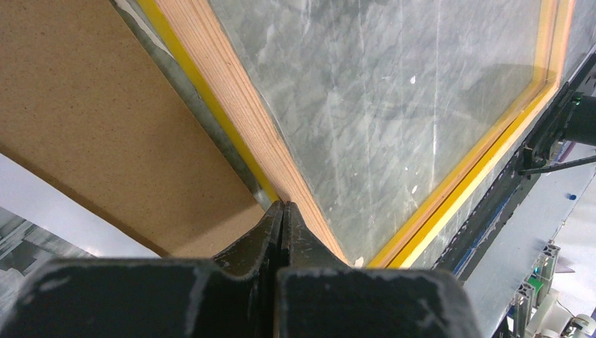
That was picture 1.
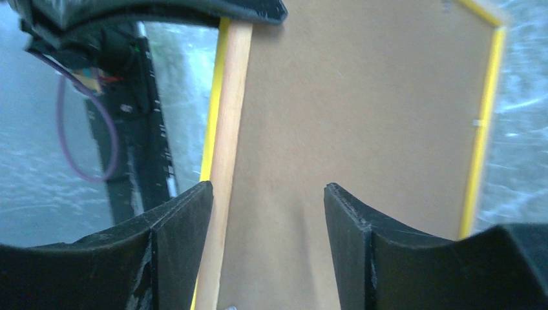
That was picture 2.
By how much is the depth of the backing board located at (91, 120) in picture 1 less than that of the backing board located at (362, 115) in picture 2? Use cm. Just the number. 11.7
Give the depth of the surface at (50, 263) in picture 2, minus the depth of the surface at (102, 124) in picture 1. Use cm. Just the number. -6.1
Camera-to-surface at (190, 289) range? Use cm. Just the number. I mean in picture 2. 11.4
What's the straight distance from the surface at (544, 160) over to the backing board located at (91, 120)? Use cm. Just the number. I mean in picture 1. 51.9
